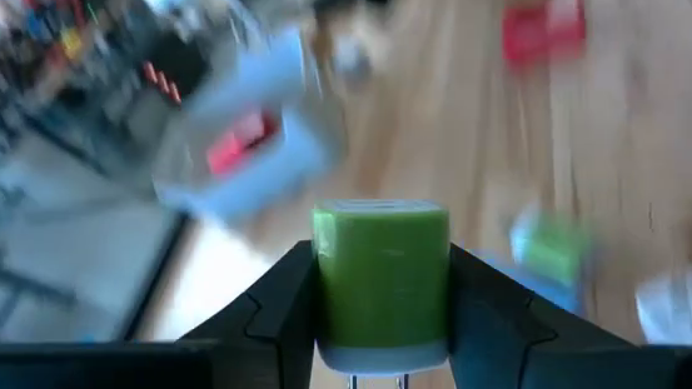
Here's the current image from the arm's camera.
Tell me the distance between pixel 403,46 and pixel 533,51. I need it in millimetres. Roughly is fine. Reply in plain English.
Answer: It comes to 165 millimeters.
Tell me the distance between pixel 138,16 and the green plug block near 382,280. I need it in millimetres. Roughly is fine. Reply in plain English.
Answer: It comes to 4245 millimeters.
Tell me the distance between pixel 587,245 and pixel 499,287. I need it in millimetres. Roughly is fine. Reply in plain English.
Answer: It comes to 155 millimeters.
